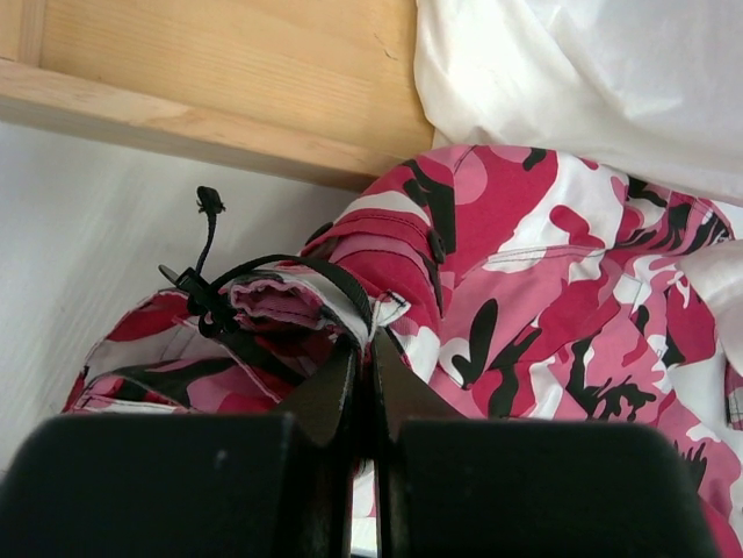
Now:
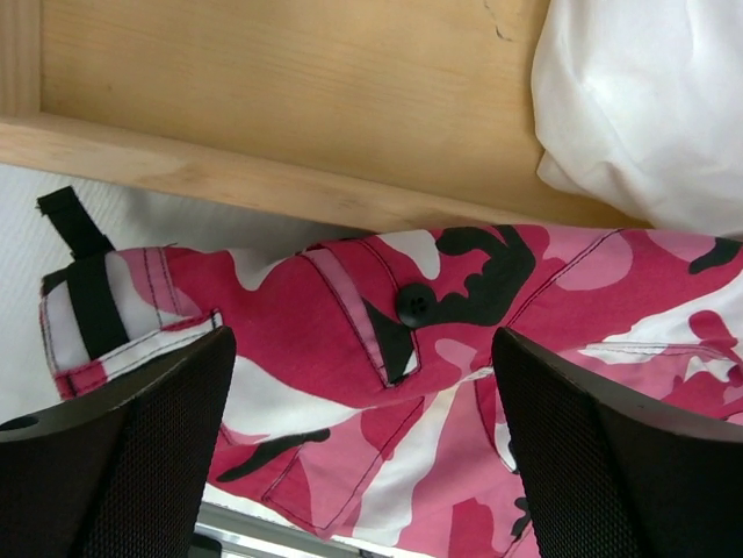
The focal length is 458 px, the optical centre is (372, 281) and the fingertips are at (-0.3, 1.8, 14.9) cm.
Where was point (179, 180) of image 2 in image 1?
[182, 122]
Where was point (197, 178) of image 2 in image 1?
[197, 120]
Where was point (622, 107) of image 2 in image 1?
[478, 89]
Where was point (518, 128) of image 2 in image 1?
[412, 118]
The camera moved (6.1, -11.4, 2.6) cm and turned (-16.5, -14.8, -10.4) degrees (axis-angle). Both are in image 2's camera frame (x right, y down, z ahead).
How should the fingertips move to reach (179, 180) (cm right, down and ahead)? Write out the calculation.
Same point in image 1: (182, 122)
Lens distortion: small
With the camera's turn undone = (182, 122) rotated by (16.5, 14.8, 10.4) degrees = (337, -55)
Parallax in y = -55 - 180 = -235 px
Pixels from centre = -55 - 281 = -336 px
Depth = (focal length * move down - pixels from centre * move ahead) / parallax = (458 * (-11.4) - (-336) * 2.6) / (-235) = (-5221.2 - (-873.6)) / (-235) = -4347.6 / (-235) = 18.5 cm
Right of the camera = (x - centre x) * depth / focal length = (179 - 372) * 18.5 / 458 = -7.8 cm
Down from the camera = (y - centre y) * depth / focal length = (180 - 281) * 18.5 / 458 = -4.1 cm
From the fingertips = (right, down, depth) - fingertips = (-7.8, -4.1, 18.5) - (-0.3, 1.8, 14.9) = (-7.5, -5.9, 3.6) cm
If I closed now, would that point be between the fingertips? no
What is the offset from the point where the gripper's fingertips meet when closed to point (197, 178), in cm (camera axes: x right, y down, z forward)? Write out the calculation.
Same point in image 1: (197, 120)
Lens distortion: small
With the camera's turn undone = (197, 120) rotated by (16.5, 14.8, 10.4) degrees = (353, -57)
Parallax in y = -57 - 178 = -235 px
Pixels from centre = -57 - 281 = -338 px
Depth = (focal length * move down - pixels from centre * move ahead) / parallax = (458 * (-11.4) - (-338) * 2.6) / (-235) = (-5221.2 - (-878.8)) / (-235) = -4342.4 / (-235) = 18.5 cm
Right of the camera = (x - centre x) * depth / focal length = (197 - 372) * 18.5 / 458 = -7.1 cm
Down from the camera = (y - centre y) * depth / focal length = (178 - 281) * 18.5 / 458 = -4.2 cm
From the fingertips = (right, down, depth) - fingertips = (-7.1, -4.2, 18.5) - (-0.3, 1.8, 14.9) = (-6.8, -6.0, 3.6) cm
If I closed now, would that point be between the fingertips? no
